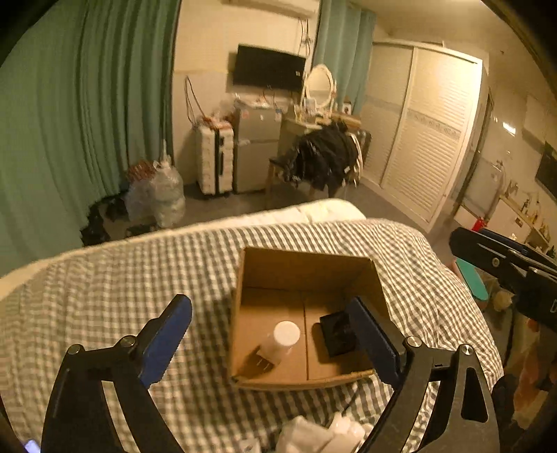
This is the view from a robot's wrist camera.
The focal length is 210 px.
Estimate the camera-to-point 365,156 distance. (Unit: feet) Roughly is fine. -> 7 feet
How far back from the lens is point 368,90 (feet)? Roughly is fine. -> 7 feet
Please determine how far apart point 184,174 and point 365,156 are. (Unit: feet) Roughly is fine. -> 7 feet
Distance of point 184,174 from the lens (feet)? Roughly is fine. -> 6 feet
